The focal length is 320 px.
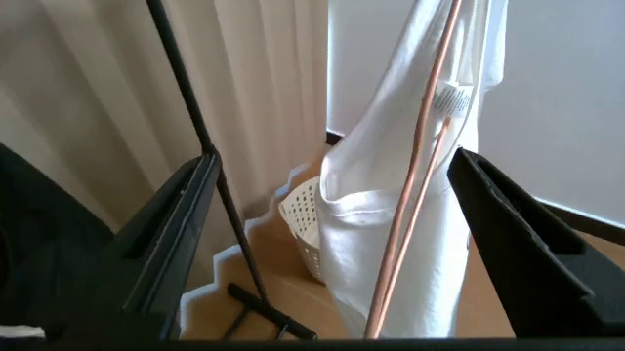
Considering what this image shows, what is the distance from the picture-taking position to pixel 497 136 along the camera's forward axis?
137.2cm

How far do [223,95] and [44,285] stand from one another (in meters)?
0.678

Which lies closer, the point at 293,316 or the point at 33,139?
the point at 33,139

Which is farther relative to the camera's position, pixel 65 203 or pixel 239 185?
pixel 239 185

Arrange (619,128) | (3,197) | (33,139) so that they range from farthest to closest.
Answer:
(619,128) > (33,139) > (3,197)

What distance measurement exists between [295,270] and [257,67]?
2.663 ft

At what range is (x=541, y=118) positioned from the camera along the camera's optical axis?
3.997 ft

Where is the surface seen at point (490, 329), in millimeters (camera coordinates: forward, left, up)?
(1099, -629, -530)

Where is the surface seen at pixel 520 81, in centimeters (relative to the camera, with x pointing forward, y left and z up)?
(118.2, -78.9, 36.9)

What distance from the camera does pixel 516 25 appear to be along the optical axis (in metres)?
1.078

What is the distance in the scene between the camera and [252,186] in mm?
1282

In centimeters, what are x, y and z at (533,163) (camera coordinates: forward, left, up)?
(134.6, -95.6, 6.5)

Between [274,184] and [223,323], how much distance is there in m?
0.597

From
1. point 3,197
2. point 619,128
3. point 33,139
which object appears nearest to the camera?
point 3,197

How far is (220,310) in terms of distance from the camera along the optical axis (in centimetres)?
120.2

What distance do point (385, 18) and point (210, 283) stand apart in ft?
4.256

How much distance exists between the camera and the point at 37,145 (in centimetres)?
60.2

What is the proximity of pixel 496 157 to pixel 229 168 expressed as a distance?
1.175 metres

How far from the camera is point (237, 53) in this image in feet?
3.017

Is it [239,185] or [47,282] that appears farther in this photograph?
[239,185]

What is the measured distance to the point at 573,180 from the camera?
4.217 ft

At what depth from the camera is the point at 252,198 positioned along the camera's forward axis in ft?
4.295

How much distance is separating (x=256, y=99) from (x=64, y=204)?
0.718m
